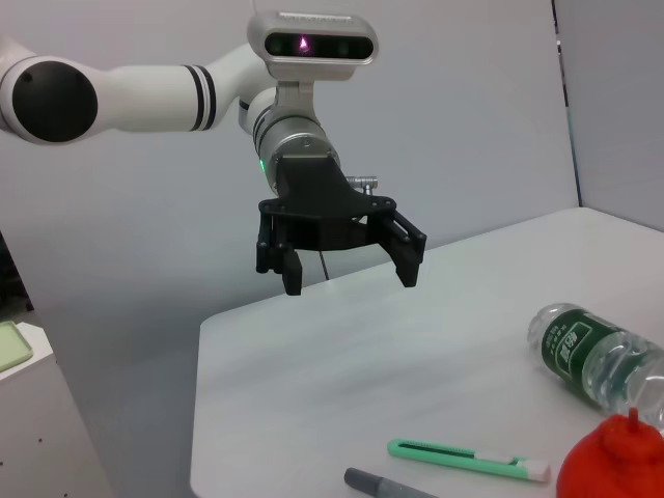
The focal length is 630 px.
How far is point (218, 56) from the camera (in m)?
0.816
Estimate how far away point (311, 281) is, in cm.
94.0
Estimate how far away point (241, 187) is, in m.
0.872
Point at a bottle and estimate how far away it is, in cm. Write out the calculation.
Pixel: (605, 360)
Opposite edges: (588, 396), (621, 329)
Size in the image = √((621 - 588)² + (396 - 329)²) = 75 px
Physical size ≈ 5.6 cm
Distance from the camera = focal length × physical size / size in the image = 630 × 5.6 / 75 = 47.0 cm
